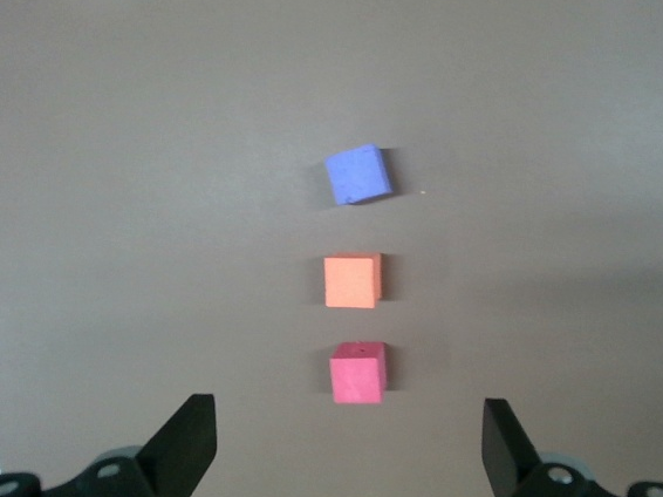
if the hand moves 20 cm straight ahead, does it still fall short of the orange block
A: Yes
B: No
A
am I lined up on the orange block to within 0.97 cm
A: No
B: Yes
A
